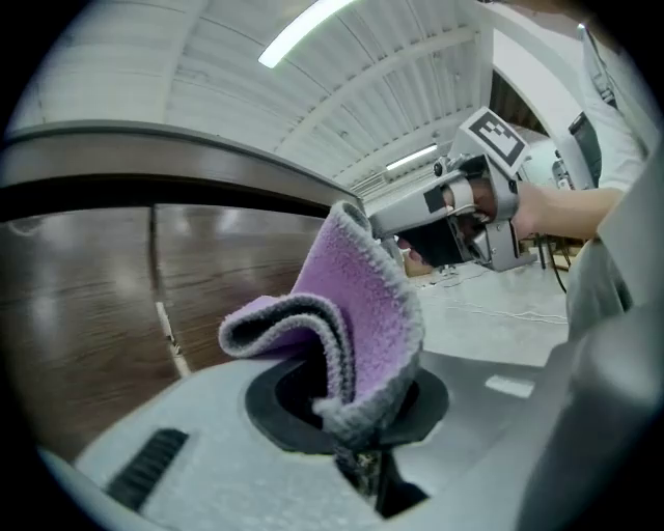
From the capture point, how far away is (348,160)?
126.83 inches

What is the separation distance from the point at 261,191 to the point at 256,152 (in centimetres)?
5.3

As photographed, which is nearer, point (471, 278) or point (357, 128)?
point (471, 278)

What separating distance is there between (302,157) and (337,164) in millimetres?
887

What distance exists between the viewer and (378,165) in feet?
11.634

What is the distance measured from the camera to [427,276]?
2987mm

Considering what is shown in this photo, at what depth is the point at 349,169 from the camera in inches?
138.50

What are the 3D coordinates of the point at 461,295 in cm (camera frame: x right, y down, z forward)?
(132.9, 37.7, 139.7)

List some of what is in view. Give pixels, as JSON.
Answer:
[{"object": "dark wooden sink cabinet", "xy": [93, 279]}, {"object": "folded purple cloth", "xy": [353, 310]}]

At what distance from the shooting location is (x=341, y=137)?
8.144ft

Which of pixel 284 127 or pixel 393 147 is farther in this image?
pixel 393 147

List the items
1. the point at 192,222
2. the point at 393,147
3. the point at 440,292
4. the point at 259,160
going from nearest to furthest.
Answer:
the point at 192,222
the point at 259,160
the point at 440,292
the point at 393,147

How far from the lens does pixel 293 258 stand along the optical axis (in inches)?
6.73

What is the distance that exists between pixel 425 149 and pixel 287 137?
271.7 centimetres

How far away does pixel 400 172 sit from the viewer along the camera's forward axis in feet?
13.433

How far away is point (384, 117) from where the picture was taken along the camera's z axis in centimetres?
211.0

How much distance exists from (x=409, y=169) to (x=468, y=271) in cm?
329.2

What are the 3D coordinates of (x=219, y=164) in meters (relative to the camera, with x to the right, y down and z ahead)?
(-0.110, -0.090, 0.114)
